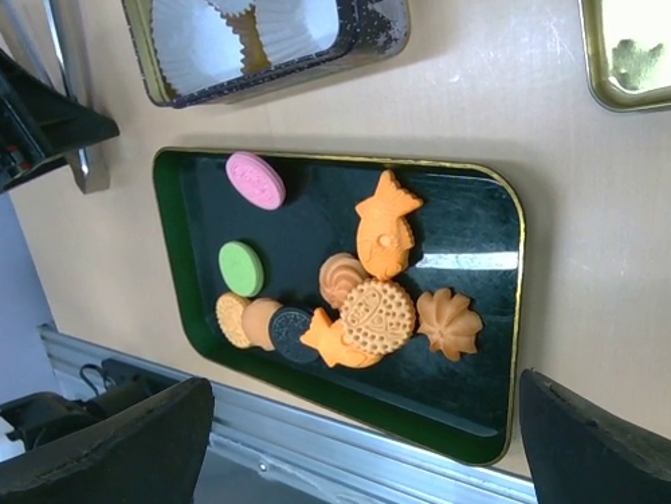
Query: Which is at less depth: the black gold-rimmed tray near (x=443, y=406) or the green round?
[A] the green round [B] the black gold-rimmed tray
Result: [B] the black gold-rimmed tray
